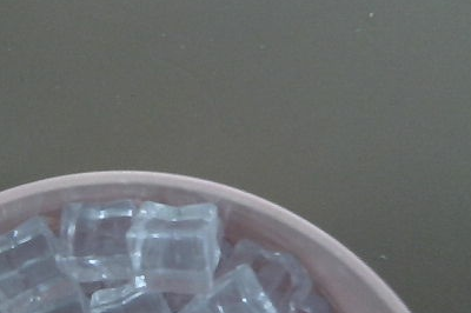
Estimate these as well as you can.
2 in wide hole, the ice at <173, 241> pass or not
Options: Yes | No

Yes

Depth of the ice at <173, 241> from the viewer?
Options: 9.2 in | 6.3 in

6.3 in

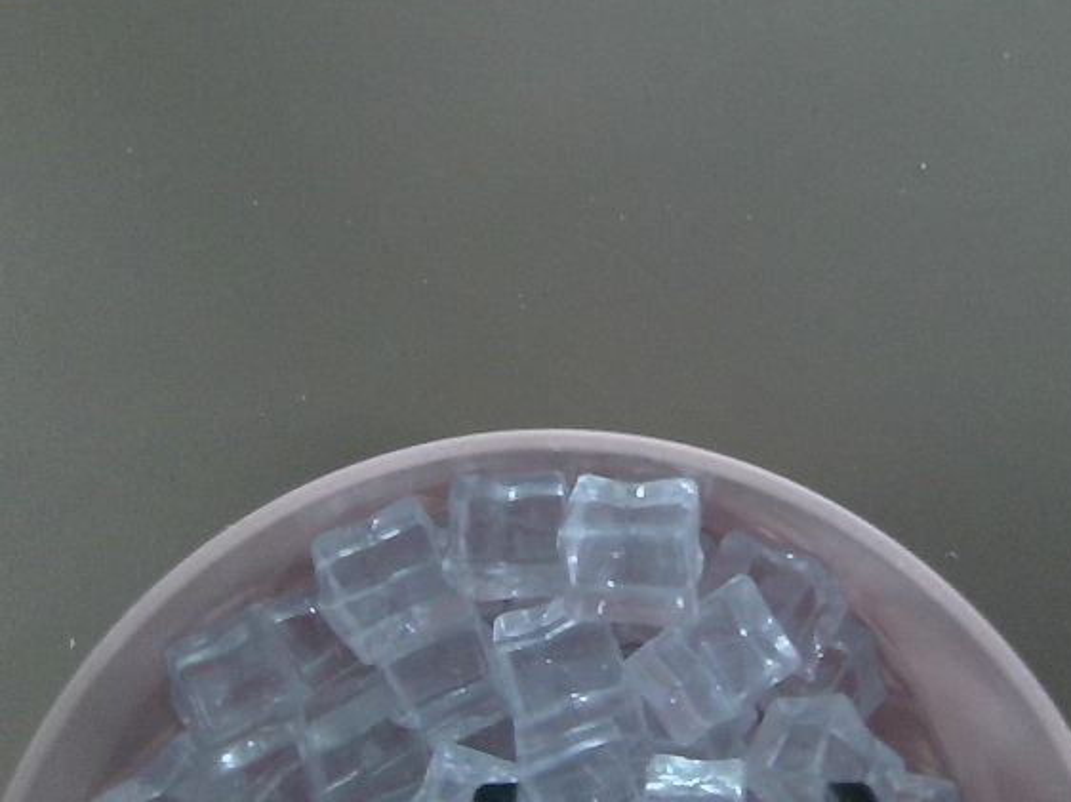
Depth of the ice at <629, 536> from the viewer?
Options: 6.3 in | 3.6 in

6.3 in

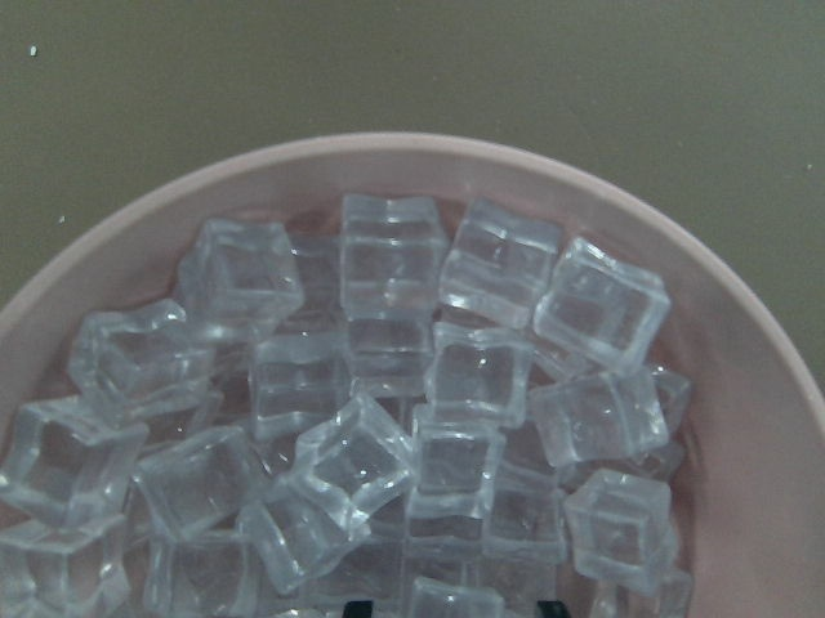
Depth of the ice at <499, 260> from the viewer?
Options: 11.7 in | 24.4 in | 2.7 in | 5.6 in

5.6 in

